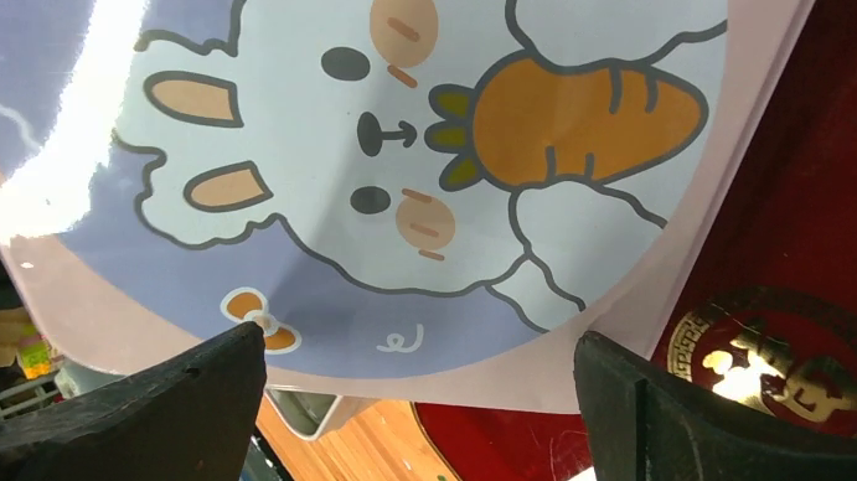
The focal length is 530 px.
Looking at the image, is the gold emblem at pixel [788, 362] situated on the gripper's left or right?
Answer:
Right.
